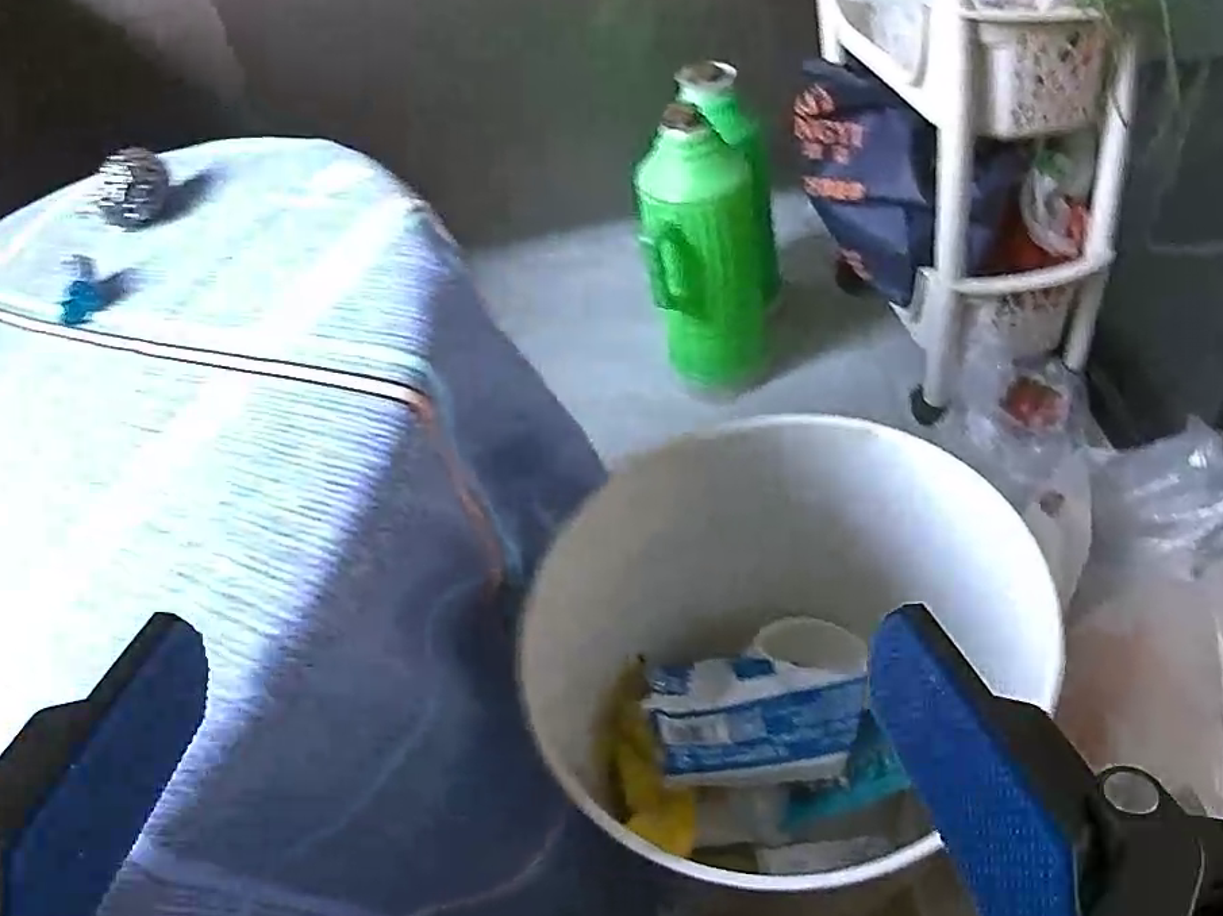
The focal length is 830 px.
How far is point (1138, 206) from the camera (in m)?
0.69
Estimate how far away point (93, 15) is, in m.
1.03
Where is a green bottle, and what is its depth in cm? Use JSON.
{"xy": [696, 216], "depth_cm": 87.2}
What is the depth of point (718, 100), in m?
0.91
